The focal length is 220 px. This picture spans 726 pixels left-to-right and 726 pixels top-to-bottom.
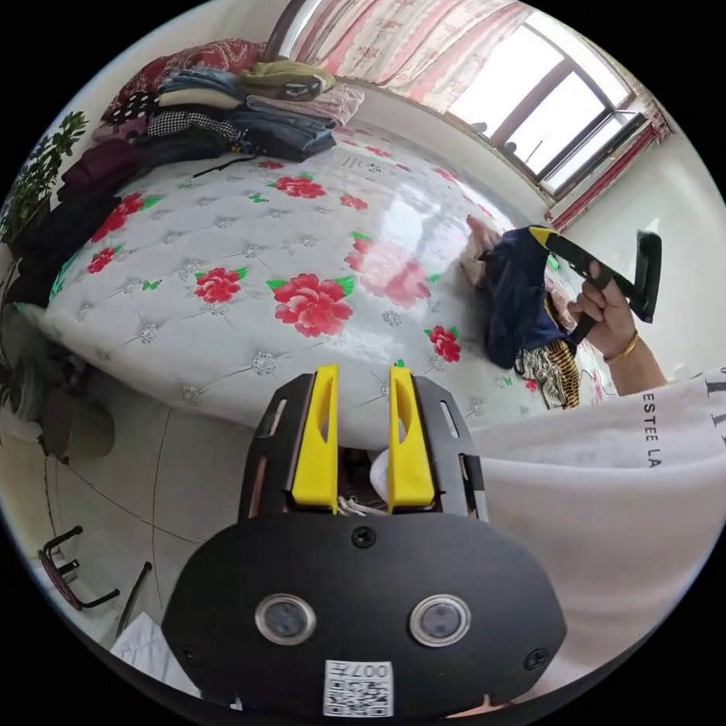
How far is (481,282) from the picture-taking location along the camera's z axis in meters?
0.55

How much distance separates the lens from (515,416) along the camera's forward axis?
0.45 m

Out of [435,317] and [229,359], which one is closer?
[229,359]

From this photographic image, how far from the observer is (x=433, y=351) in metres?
0.42

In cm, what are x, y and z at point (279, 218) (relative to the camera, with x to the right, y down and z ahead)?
(-19.0, -32.7, 41.8)

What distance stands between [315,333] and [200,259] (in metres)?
0.27

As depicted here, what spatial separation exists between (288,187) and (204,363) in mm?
535

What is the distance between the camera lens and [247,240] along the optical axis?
0.37 metres

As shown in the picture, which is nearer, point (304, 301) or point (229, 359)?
point (229, 359)

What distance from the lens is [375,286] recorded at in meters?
0.43

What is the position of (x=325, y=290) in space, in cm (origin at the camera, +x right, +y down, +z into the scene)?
(-6.8, -13.1, 38.3)

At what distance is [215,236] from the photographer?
1.128 feet

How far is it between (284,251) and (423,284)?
31.6cm

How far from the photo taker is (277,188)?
465 millimetres

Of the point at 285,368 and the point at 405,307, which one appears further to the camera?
the point at 405,307

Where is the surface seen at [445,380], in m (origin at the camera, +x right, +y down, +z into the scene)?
(0.157, 0.033, 0.399)

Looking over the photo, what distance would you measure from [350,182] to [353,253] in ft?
1.34

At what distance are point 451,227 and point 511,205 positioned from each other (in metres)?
1.65

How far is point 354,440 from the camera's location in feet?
1.05

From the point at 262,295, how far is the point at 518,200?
8.001 ft

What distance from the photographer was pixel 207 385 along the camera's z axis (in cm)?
25.8
